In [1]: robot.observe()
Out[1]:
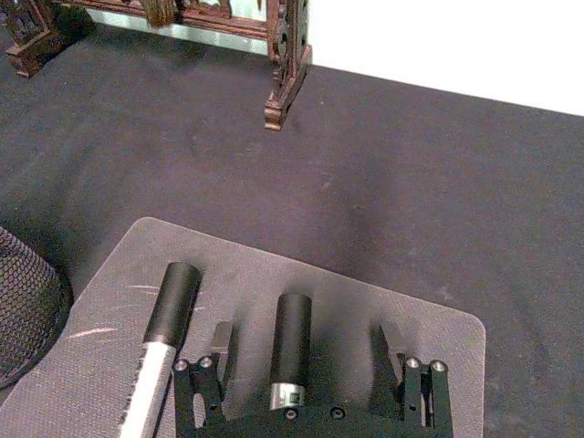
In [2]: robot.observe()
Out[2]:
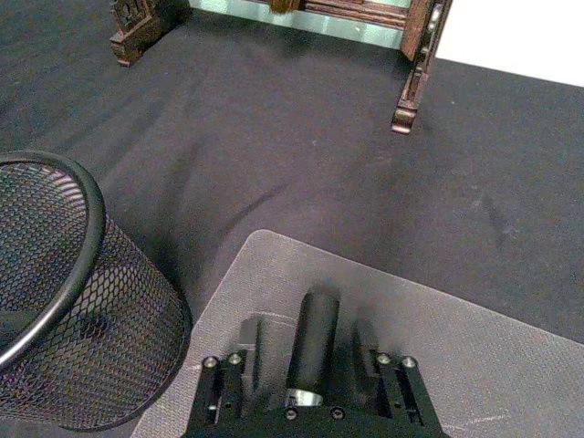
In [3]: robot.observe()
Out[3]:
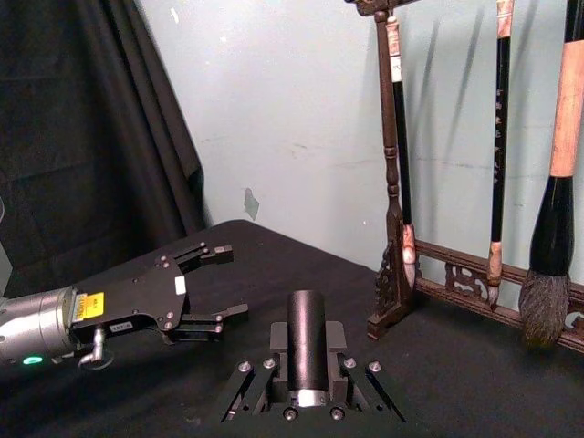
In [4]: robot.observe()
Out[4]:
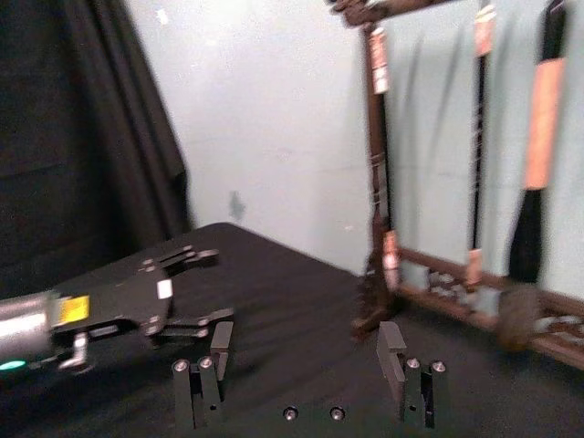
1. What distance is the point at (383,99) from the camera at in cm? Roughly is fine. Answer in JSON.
{"estimate_cm": 31}
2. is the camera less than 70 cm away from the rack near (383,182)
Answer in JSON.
{"estimate": true}
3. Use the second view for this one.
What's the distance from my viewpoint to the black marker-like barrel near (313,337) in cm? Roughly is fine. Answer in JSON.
{"estimate_cm": 17}
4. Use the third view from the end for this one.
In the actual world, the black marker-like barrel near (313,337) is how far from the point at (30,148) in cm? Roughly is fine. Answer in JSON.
{"estimate_cm": 27}
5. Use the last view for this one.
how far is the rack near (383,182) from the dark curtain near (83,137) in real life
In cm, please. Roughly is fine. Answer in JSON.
{"estimate_cm": 76}
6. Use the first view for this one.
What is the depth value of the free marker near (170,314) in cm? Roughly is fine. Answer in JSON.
{"estimate_cm": 19}
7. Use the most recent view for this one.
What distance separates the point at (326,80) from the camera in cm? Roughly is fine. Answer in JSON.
{"estimate_cm": 46}
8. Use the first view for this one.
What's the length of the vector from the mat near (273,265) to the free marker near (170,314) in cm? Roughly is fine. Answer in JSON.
{"estimate_cm": 7}
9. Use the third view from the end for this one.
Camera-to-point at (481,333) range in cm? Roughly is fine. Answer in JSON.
{"estimate_cm": 18}
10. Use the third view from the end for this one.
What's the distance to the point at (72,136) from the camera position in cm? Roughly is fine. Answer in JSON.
{"estimate_cm": 28}
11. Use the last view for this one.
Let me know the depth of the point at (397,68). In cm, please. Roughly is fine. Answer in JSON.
{"estimate_cm": 38}
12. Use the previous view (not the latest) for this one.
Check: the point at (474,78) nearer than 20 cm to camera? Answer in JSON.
{"estimate": false}
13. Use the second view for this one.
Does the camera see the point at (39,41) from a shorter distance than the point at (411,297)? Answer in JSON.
{"estimate": false}
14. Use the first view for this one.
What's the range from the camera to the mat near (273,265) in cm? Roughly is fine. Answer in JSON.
{"estimate_cm": 23}
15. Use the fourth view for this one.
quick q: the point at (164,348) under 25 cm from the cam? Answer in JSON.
{"estimate": false}
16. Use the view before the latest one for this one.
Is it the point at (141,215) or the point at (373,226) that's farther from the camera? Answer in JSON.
{"estimate": "point at (141,215)"}
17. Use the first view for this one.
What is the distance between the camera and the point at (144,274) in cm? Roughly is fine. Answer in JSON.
{"estimate_cm": 22}
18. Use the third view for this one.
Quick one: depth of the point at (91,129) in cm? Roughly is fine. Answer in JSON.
{"estimate_cm": 83}
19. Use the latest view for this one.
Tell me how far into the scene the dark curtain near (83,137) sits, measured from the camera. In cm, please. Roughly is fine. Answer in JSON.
{"estimate_cm": 83}
